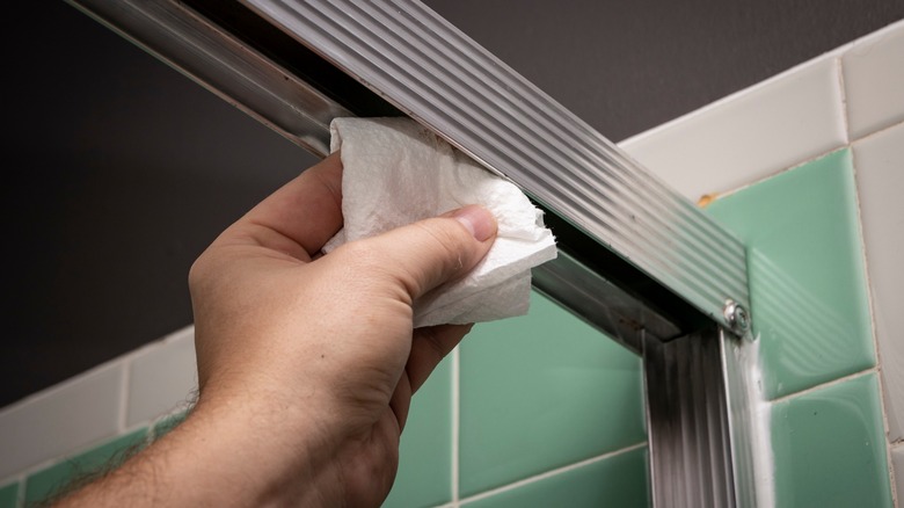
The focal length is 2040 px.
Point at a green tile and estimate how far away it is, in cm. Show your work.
Position in the image: (804, 273)
Endpoints: (795, 168), (816, 384)
Span in pixels = sqrt((816 - 795)^2 + (384 - 168)^2) = 217 px
True span: about 10.4 cm
Depth = focal length * true span / span in pixels = 2040 * 10.4 / 217 = 97.8 cm
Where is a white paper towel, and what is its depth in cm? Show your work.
Position in the image: (437, 188)
Endpoints: (333, 121), (530, 295)
Span in pixels = sqrt((530 - 333)^2 + (295 - 121)^2) = 263 px
True span: about 11.0 cm
Depth = focal length * true span / span in pixels = 2040 * 11.0 / 263 = 85.3 cm
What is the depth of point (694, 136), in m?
1.066
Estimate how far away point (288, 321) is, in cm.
82.2
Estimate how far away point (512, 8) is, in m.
1.055
